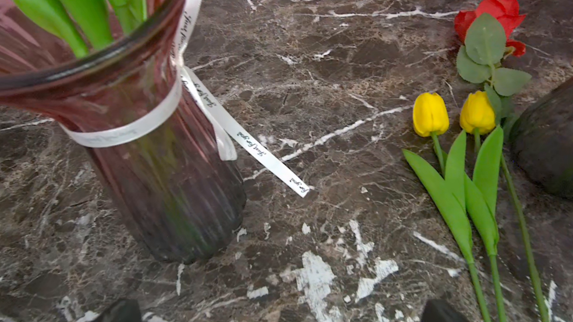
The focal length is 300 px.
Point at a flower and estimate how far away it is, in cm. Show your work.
Position in the image: (429, 106)
Endpoints: (424, 93), (433, 133)
Span in the image = √((433 - 424)² + (133 - 93)²) = 41 px
Physical span ≈ 4.3 cm
Depth = focal length · physical span / span in the image = 300 · 4.3 / 41 = 31.5 cm
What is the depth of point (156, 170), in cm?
16.6
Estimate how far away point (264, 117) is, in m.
0.354
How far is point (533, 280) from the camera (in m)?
0.250
